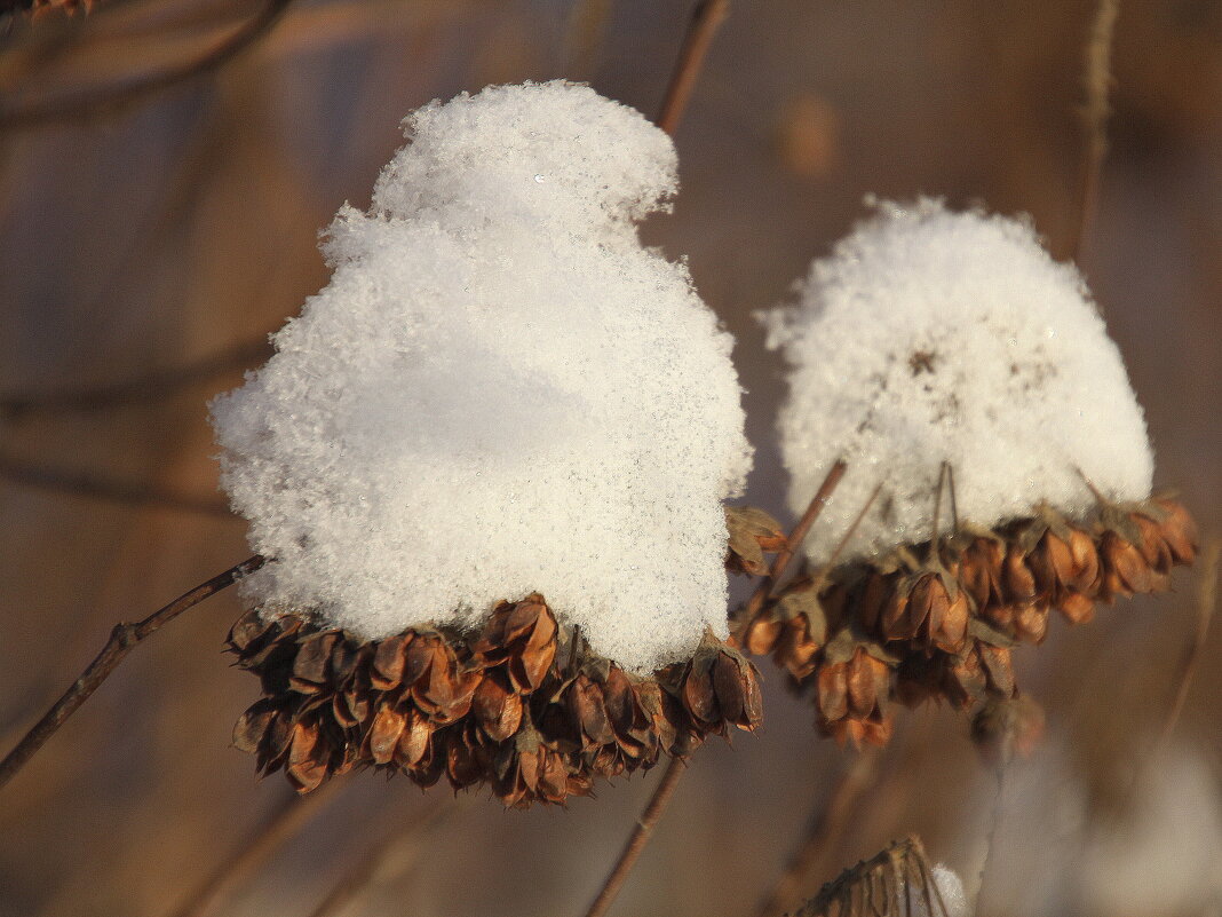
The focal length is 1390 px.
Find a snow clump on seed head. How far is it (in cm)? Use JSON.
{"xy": [497, 395], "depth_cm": 10.8}
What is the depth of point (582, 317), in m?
0.11
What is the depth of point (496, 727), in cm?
10.2
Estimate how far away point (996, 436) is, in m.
0.13
